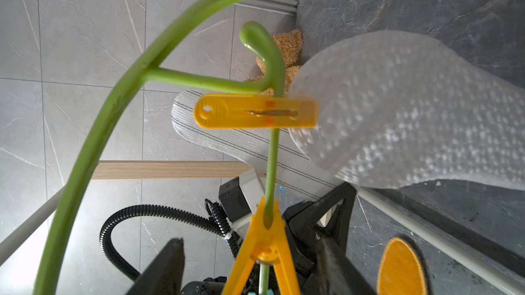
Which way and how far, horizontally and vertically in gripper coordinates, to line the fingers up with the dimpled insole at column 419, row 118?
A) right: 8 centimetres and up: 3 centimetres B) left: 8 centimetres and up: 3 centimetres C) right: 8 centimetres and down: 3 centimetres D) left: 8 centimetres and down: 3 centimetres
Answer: A)
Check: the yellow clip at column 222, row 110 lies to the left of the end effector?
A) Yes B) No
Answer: A)
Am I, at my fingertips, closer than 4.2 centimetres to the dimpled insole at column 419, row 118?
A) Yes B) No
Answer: B)
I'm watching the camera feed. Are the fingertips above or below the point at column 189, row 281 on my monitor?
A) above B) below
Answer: A)
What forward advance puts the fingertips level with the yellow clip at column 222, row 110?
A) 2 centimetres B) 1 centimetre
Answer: A)
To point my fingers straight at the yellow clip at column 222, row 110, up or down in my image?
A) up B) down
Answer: A)
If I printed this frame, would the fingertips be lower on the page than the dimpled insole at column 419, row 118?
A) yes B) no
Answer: A)
